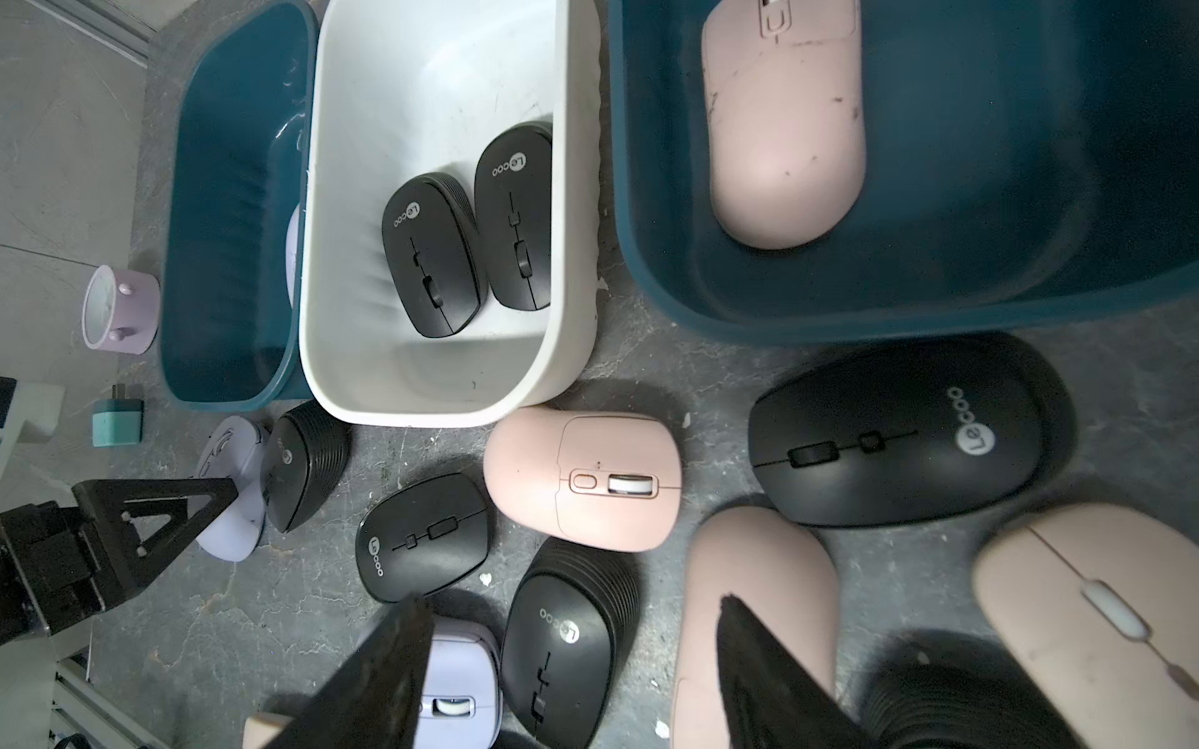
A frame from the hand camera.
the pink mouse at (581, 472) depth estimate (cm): 18.6
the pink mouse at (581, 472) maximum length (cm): 9.9
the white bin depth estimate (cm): 28.0
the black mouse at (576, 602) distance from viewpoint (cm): 18.8
